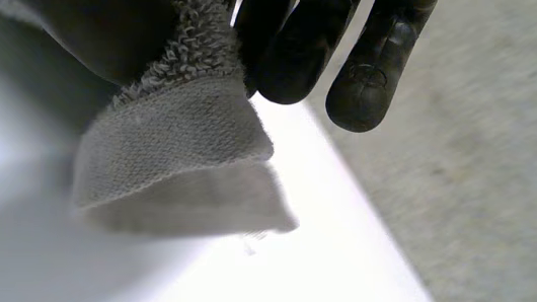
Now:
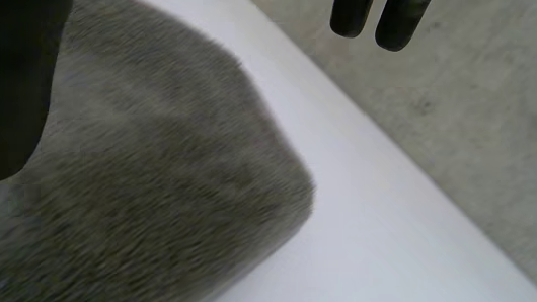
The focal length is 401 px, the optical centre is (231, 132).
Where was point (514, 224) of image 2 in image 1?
[396, 195]
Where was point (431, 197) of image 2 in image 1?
[323, 157]
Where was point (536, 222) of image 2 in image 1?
[415, 195]
